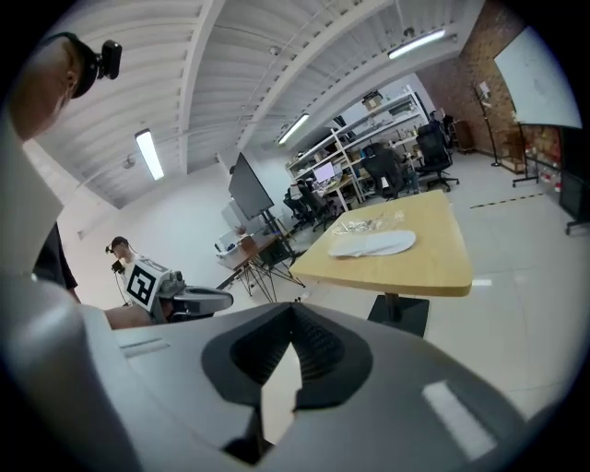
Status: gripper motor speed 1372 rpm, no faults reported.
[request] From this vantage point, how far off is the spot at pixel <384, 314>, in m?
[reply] About 0.79 metres
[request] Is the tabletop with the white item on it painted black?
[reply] No, the tabletop is a light wood colour.
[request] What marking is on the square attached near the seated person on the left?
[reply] A black and white blocky marker pattern
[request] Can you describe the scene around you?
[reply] You are in a bright indoor workspace with a white ceiling, strip lights and a pale shiny floor. A light wood table with a flat white item and some clear, shiny material on it stands ahead, with shelves, office chairs and desks farther back. Two people wearing head-mounted gear are on the left, and a brick wall and a whiteboard are on the right.
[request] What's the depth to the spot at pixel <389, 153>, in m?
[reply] About 1.50 metres
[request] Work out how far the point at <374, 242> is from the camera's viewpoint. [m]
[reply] About 0.41 metres
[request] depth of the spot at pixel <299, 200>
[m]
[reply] About 3.33 metres
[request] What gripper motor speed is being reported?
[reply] The reported gripper motor speed is 1372 rpm.
